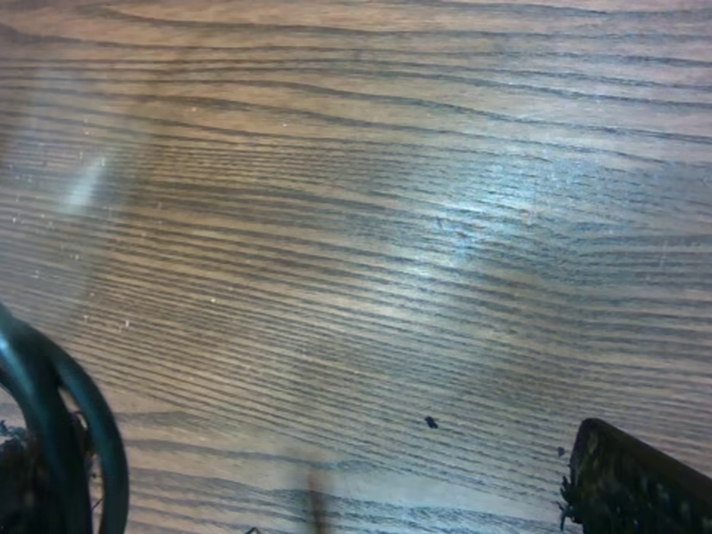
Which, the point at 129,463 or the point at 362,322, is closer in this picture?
the point at 362,322

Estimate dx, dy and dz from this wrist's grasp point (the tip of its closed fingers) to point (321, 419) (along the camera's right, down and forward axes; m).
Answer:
(-0.009, 0.021, 0.079)

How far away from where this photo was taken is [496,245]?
0.158m

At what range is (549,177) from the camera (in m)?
0.154

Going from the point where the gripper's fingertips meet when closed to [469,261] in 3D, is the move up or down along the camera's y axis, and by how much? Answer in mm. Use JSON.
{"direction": "up", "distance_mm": 36}

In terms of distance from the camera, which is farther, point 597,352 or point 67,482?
point 597,352

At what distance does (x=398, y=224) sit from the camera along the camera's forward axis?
167 mm

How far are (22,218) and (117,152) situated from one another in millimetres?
60

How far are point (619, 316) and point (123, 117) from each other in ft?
0.661

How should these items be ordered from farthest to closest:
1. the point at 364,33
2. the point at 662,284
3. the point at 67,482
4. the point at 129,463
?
the point at 129,463
the point at 364,33
the point at 662,284
the point at 67,482

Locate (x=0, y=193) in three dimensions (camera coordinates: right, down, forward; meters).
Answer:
(-0.166, -0.034, 0.218)

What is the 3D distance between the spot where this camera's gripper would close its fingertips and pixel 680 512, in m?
0.055

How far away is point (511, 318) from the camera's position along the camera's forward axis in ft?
0.514

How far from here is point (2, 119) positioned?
0.218 m

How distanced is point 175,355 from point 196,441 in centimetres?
3.5

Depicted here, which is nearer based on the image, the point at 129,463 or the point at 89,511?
the point at 89,511

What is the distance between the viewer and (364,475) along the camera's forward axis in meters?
0.169

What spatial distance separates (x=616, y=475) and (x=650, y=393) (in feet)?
0.255

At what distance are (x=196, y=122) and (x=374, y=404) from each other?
0.129 meters

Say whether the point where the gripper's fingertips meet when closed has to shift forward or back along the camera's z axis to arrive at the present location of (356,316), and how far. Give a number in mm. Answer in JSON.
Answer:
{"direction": "forward", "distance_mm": 76}

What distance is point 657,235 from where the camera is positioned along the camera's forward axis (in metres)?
0.146

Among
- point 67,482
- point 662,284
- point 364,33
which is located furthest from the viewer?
point 364,33

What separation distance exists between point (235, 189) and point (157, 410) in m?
0.095

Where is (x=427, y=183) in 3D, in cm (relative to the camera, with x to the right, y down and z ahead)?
(2.4, -2.9, 16.4)

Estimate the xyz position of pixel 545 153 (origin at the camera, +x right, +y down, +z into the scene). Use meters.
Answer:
(0.060, -0.036, 0.155)

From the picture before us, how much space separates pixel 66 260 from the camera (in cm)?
20.7

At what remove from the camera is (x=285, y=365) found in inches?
7.00
